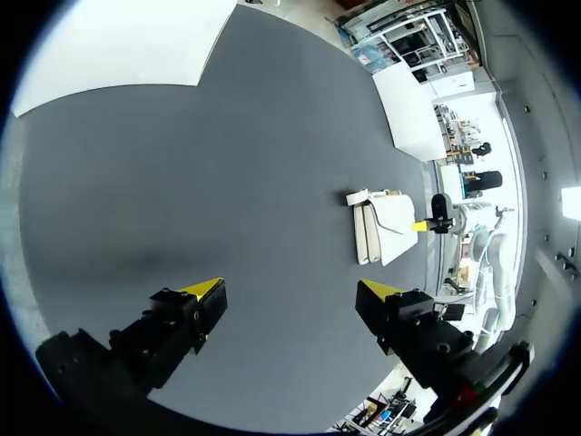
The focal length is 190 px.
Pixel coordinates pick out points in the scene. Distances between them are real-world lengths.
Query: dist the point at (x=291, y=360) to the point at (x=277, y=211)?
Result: I'd say 26.9 centimeters.
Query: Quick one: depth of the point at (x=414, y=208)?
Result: 62.4 centimeters, roughly.
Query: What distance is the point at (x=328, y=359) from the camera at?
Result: The point at (x=328, y=359) sits about 33.1 centimeters away.
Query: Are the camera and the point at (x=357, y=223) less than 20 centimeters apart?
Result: No.
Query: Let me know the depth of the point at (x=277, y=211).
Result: The point at (x=277, y=211) sits about 27.7 centimeters away.
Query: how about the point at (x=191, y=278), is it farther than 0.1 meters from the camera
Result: Yes.
